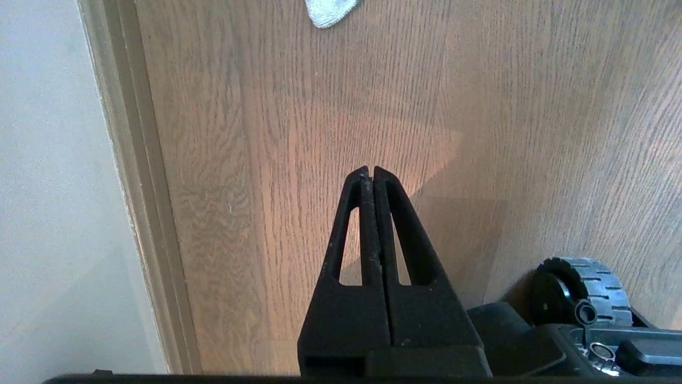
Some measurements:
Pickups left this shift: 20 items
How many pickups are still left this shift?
There are 20 items left to pick up.
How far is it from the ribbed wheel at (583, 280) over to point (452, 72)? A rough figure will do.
~0.32 m.
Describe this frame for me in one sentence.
A black two-fingered gripper points over a wood-grain floor beside a pale wall with a baseboard, with a black-tyred wheel at lower right and a bit of light fluffy fabric at the top edge.
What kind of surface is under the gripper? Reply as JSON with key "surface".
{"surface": "wood-grain floor"}
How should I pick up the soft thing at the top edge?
Pinch a fold, lift gently.
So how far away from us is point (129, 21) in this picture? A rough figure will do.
~0.39 m.
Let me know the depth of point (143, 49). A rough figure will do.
~0.42 m.
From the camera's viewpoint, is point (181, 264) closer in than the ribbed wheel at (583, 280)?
No.
